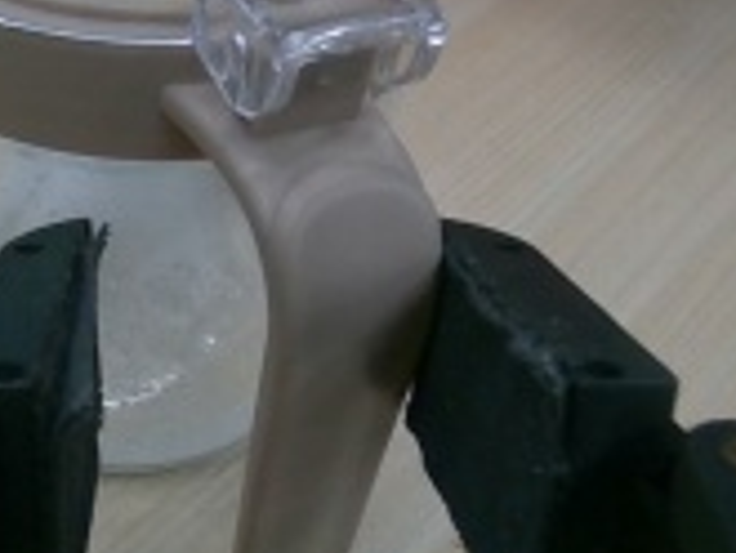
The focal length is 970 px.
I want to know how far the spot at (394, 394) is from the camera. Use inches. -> Estimated at 3.8 inches.
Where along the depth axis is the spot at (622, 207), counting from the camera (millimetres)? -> The depth is 235 millimetres.
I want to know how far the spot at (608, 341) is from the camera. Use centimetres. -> 8.1 centimetres or so.
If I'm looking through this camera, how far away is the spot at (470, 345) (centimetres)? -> I'd estimate 8.7 centimetres.
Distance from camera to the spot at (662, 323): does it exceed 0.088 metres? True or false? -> true
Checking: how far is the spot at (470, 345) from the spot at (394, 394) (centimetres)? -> 1.3 centimetres or so.
